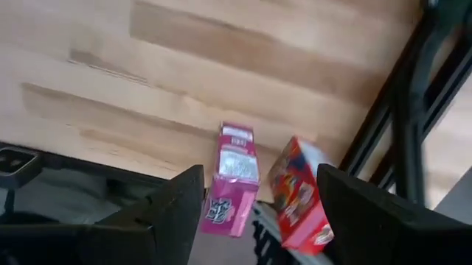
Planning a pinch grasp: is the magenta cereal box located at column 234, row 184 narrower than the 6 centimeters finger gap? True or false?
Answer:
true
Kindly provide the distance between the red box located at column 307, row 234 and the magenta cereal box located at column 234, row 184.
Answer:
The Euclidean distance from the red box located at column 307, row 234 to the magenta cereal box located at column 234, row 184 measures 8.8 centimeters.
